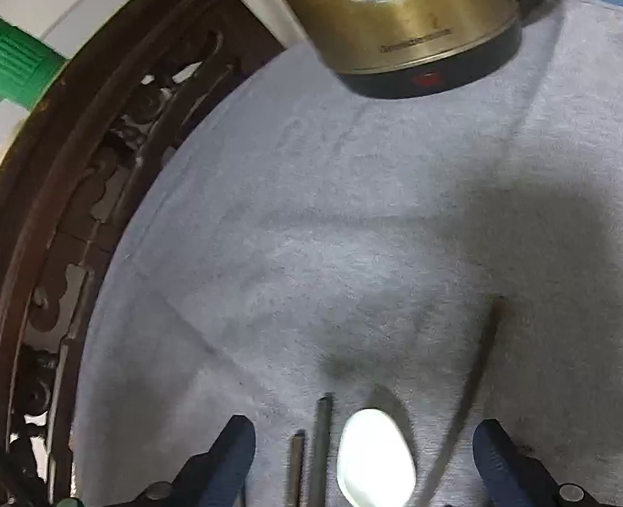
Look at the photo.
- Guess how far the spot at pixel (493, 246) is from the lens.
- Approximately 0.144 m.
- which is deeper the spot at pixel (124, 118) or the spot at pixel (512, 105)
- It's the spot at pixel (124, 118).
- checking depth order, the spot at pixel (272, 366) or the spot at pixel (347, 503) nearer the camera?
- The spot at pixel (347, 503) sits closer.
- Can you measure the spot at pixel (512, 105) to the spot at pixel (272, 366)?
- Around 0.207 m, point to point.
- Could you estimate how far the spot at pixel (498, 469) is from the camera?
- Depth: 0.074 m.
